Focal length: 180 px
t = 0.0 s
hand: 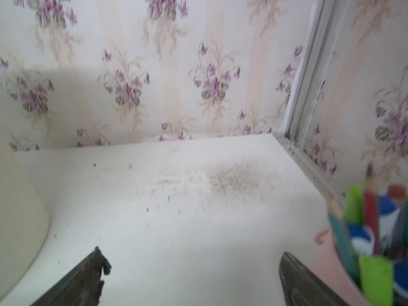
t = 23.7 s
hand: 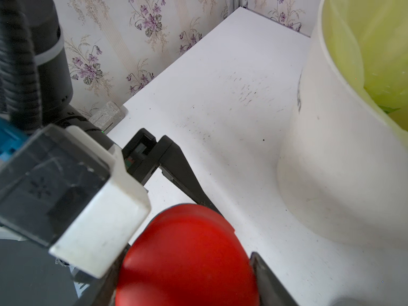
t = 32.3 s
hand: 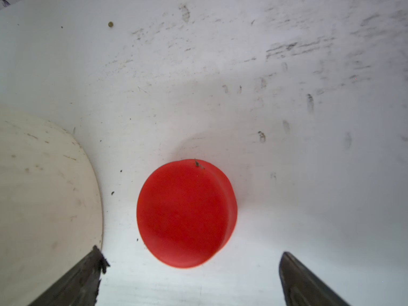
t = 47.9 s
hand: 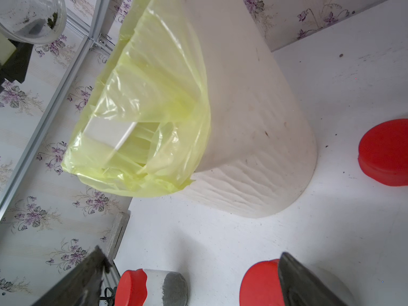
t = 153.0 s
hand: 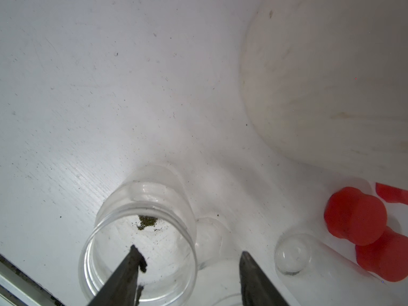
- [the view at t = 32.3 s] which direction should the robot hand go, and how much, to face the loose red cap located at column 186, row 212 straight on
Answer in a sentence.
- Move the gripper 2 millimeters to the left and 8 millimeters up.
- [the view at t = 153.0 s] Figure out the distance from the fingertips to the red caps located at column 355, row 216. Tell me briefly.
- About 254 millimeters straight-line.
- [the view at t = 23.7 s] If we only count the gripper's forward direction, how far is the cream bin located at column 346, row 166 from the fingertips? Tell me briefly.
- 64 millimeters in the pointing direction.
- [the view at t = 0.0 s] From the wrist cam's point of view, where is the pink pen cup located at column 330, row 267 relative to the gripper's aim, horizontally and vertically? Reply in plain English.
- 95 millimeters to the right and 27 millimeters down in the gripper's frame.
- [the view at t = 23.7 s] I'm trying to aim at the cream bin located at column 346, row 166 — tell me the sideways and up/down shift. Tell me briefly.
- 125 millimeters to the right and 19 millimeters up.
